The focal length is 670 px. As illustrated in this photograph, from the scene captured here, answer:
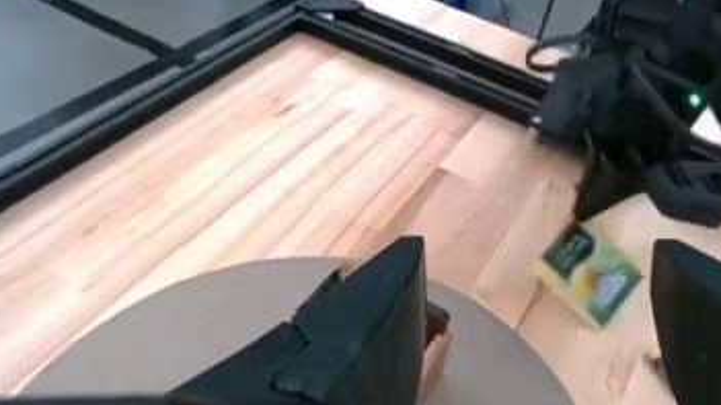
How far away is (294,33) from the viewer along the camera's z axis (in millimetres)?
798

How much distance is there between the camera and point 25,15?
2.40 m

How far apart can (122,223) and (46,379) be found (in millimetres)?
139

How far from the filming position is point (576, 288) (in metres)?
0.52

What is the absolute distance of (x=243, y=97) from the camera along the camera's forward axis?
701 millimetres

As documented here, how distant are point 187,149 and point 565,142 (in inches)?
14.58

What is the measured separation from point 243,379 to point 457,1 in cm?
249.5

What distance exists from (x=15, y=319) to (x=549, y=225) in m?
0.42

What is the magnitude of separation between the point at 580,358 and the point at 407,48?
0.43 meters

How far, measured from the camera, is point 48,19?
2394 mm

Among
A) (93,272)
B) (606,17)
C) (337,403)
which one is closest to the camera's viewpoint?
(337,403)

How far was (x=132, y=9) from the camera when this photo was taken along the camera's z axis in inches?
97.94

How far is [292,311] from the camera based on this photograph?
51.2 centimetres

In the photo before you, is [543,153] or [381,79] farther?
[381,79]

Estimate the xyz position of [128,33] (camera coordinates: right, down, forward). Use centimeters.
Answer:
(-76.4, -57.2, 237.4)

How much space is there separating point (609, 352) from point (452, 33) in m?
0.47

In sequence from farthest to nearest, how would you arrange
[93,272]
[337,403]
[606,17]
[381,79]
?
1. [381,79]
2. [606,17]
3. [93,272]
4. [337,403]

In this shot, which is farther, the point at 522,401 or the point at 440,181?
the point at 440,181

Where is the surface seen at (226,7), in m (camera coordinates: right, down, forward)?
(-0.485, -0.732, 2.566)

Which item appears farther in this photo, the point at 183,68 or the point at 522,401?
the point at 183,68

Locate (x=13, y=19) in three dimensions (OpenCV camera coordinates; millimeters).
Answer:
(-1120, -607, 2375)

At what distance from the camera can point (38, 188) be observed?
0.59m

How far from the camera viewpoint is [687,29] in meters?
0.39
